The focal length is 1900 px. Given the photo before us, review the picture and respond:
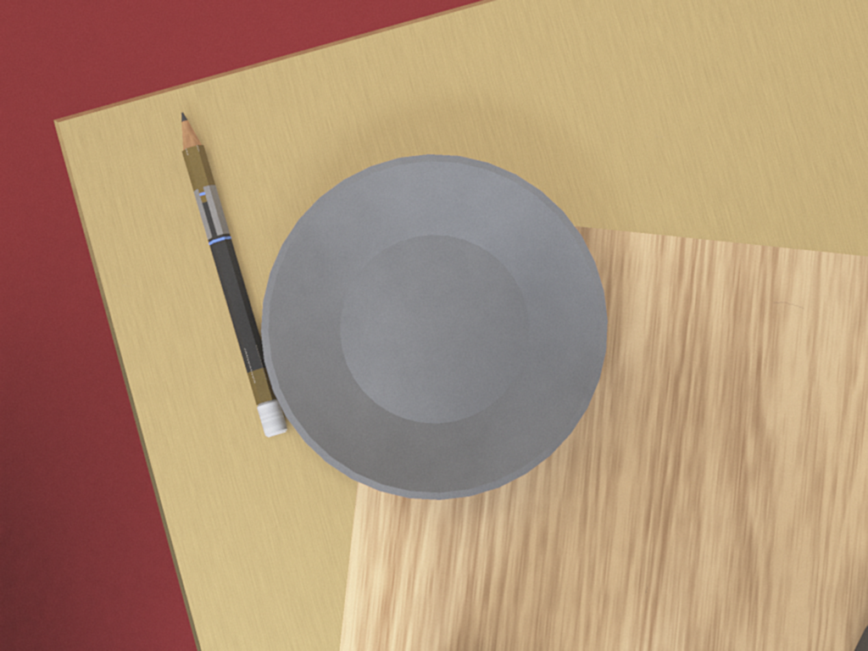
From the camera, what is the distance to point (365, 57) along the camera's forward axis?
0.822 metres

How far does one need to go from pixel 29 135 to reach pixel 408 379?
926 millimetres

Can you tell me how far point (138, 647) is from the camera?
1.621 m

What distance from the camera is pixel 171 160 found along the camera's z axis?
81.9 cm

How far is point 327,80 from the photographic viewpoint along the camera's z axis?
821 millimetres

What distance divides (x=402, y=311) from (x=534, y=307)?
0.057 m

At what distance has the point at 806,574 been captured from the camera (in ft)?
2.647

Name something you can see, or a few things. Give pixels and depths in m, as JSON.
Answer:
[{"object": "plate", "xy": [434, 326], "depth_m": 0.810}]

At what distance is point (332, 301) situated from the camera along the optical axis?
0.808 m

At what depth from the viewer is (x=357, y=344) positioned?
810mm

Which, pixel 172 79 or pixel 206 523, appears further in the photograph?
pixel 172 79

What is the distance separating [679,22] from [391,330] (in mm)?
183

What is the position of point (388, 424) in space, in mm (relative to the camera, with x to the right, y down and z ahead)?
(-19, 42, 805)

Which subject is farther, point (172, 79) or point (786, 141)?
point (172, 79)

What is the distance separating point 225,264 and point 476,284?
10.7 centimetres

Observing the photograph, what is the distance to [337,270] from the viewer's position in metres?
0.807

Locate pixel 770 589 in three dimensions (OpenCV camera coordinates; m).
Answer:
(0.143, 0.112, 0.807)
